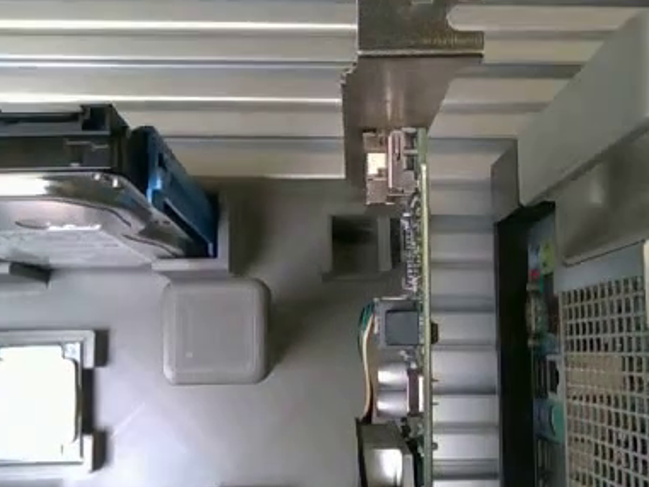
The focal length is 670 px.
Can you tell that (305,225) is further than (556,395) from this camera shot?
Yes

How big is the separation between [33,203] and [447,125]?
0.705 ft

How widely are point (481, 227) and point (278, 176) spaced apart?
0.10 metres

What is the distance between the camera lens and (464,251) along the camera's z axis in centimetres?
33.2

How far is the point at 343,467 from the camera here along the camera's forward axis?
1.023 ft

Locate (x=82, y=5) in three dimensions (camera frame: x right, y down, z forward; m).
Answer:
(-0.126, -0.124, 0.355)

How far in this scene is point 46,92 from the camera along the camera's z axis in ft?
1.14

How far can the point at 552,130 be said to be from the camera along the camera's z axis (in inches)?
9.51

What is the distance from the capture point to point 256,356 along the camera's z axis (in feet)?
0.59

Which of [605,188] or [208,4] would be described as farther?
[208,4]

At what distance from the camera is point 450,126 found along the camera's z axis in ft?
1.12

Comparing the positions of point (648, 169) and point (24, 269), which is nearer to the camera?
point (648, 169)

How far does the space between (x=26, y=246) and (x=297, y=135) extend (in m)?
0.14

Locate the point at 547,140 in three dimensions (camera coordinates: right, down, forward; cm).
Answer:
(8.3, -3.8, 24.8)

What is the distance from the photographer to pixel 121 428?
0.32 meters

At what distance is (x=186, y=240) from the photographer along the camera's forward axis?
10.77 inches

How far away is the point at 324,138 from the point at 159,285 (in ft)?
0.36

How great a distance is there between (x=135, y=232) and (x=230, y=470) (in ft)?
0.45

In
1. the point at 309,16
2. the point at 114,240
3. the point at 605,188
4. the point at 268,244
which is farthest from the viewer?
the point at 309,16

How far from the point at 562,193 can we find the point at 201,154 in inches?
6.93

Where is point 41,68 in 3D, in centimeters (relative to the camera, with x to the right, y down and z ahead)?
(-14.6, -9.0, 35.0)

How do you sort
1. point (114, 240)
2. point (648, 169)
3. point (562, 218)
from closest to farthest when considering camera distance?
point (648, 169), point (114, 240), point (562, 218)

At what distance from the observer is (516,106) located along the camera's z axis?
1.129 feet
